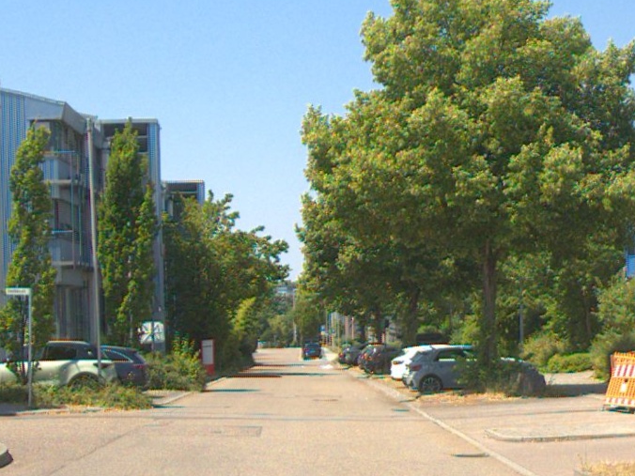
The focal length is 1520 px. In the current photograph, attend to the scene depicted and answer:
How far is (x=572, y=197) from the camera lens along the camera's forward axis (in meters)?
39.6

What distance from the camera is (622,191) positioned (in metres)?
38.8

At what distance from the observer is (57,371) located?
40.2m

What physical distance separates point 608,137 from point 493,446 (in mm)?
20100

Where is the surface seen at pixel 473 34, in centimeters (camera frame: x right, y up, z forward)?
(426, 528, 4159)

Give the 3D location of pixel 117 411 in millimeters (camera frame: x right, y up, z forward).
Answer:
(-4912, -4092, 37526)

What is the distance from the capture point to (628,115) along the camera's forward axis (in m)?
41.7

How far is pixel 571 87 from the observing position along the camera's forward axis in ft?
134

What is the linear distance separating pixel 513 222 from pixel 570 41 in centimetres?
585

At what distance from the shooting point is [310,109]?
43408 mm

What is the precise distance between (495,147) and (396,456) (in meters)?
17.8

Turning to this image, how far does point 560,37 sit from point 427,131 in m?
5.74

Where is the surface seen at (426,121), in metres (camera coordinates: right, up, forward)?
(2.79, 2.80, 38.72)

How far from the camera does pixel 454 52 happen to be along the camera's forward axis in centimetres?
4116

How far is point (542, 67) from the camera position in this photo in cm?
4100

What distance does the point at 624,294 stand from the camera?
5042 cm

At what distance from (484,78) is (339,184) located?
190 inches

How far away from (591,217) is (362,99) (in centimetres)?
748
